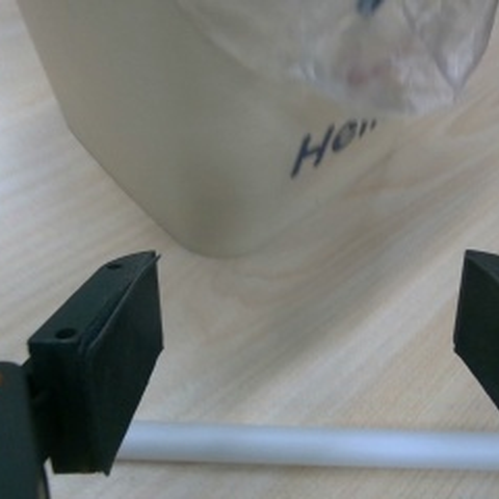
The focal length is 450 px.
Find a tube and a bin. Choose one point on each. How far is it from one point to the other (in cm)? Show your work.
Tube: pixel (304, 443), depth ≈ 15.7 cm
Bin: pixel (179, 134), depth ≈ 14.4 cm
Offset in the image plane ≈ 11.2 cm
Depth offset = 15.7 - 14.4 = 1.3 cm
Distance = √(offset in the image plane² + depth offset²) = √(11.2² + 1.3²) = 11.3 cm
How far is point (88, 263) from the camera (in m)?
0.190
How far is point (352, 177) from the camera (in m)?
0.227
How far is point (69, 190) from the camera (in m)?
0.212
